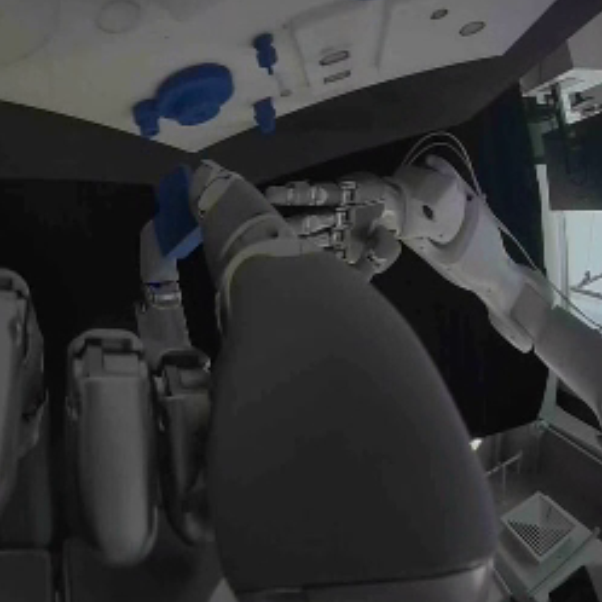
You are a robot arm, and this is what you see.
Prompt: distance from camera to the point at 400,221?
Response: about 426mm

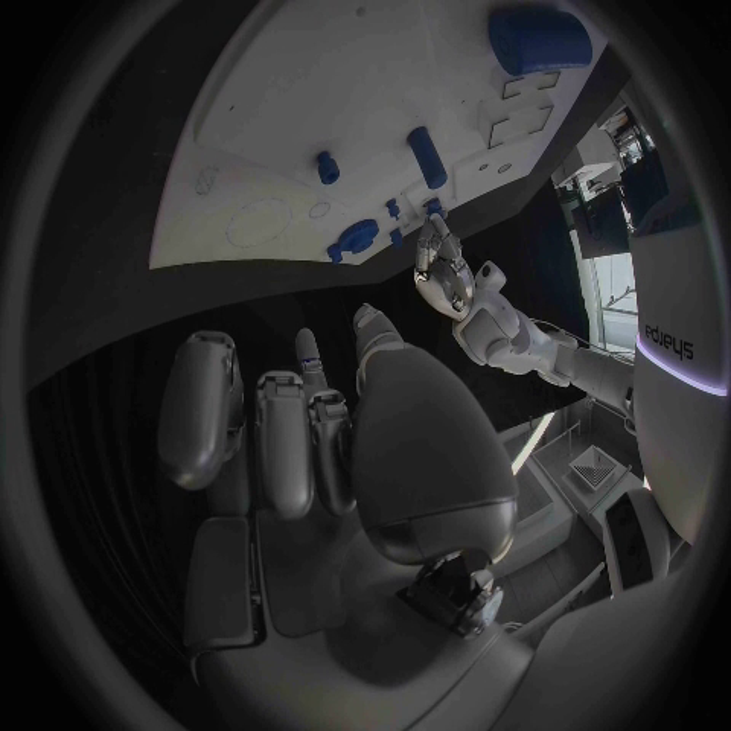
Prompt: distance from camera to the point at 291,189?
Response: about 139mm

